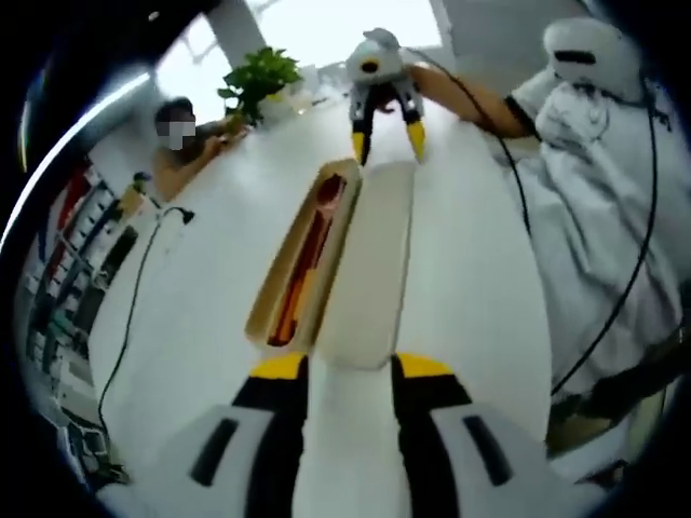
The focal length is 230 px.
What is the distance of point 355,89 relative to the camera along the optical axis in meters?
0.264

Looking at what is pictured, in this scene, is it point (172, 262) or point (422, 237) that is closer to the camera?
point (422, 237)

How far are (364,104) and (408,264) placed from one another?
0.237m

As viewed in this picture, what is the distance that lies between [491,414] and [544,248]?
17.9 cm

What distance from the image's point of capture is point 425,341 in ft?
0.447

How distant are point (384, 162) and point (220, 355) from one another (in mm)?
305

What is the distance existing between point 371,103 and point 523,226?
257mm

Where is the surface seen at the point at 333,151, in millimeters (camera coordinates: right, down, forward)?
(-32, -186, 367)

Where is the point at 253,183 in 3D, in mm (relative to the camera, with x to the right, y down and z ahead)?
(-193, -144, 397)

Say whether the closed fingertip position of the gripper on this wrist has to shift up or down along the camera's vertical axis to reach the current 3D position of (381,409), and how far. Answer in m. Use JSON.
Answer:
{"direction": "down", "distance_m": 0.044}

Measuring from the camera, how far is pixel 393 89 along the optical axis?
252 millimetres

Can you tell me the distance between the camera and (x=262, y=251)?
9.76 inches

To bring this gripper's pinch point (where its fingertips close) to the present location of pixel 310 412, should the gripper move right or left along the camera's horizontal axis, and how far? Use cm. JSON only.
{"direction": "left", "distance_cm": 2.5}

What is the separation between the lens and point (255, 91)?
688 mm

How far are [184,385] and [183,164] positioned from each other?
103.5 centimetres

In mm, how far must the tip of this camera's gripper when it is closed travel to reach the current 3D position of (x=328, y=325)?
44

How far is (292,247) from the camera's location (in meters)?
0.213

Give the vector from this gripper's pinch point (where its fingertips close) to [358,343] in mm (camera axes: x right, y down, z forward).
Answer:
(8, 10, 26)

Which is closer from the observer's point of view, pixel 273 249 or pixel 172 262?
pixel 273 249

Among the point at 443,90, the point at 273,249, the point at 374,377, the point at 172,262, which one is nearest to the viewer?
the point at 374,377

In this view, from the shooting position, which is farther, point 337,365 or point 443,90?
point 443,90

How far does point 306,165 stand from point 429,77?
270 millimetres

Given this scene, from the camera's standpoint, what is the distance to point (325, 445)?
0.354 feet

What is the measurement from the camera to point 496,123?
275 mm

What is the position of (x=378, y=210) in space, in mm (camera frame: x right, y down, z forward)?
(28, -48, 230)

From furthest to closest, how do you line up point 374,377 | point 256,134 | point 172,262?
1. point 256,134
2. point 172,262
3. point 374,377

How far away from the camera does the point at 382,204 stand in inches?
9.21
